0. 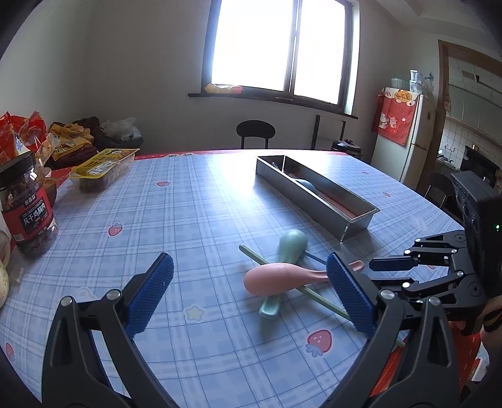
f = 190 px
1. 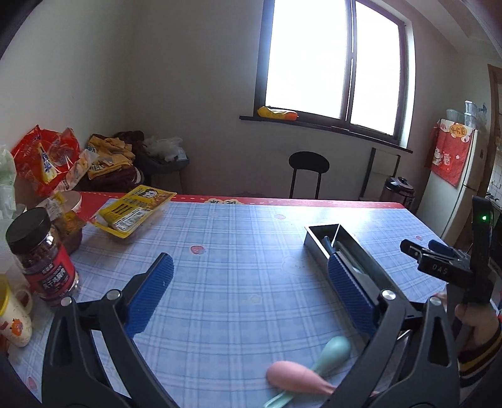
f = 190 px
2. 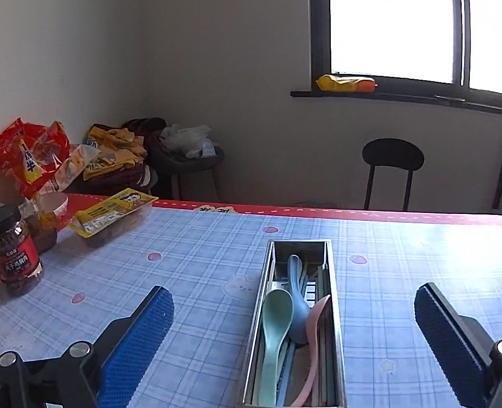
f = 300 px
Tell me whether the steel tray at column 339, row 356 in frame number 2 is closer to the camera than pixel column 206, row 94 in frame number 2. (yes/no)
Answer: Yes.
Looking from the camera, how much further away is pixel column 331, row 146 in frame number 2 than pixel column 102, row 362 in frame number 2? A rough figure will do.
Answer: My estimate is 1201 millimetres.
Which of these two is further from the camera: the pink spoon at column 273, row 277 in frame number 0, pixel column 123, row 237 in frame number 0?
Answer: pixel column 123, row 237 in frame number 0
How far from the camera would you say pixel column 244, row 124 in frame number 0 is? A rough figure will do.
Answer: I'd estimate 1146 millimetres.
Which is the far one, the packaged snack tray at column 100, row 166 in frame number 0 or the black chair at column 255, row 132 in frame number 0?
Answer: The black chair, I'd say.
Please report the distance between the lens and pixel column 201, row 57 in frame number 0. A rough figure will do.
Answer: I'd estimate 977 millimetres.
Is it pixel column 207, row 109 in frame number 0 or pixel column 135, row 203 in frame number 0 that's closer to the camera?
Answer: Pixel column 135, row 203 in frame number 0 is in front.
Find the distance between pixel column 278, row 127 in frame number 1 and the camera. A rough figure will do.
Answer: About 1159 millimetres from the camera.
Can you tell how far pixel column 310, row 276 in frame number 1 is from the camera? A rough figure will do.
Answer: It's 307 millimetres away.
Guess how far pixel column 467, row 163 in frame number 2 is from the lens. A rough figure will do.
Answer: Pixel column 467, row 163 in frame number 2 sits about 1111 millimetres away.
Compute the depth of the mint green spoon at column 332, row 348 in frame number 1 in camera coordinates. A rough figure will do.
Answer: Looks like 175 millimetres.
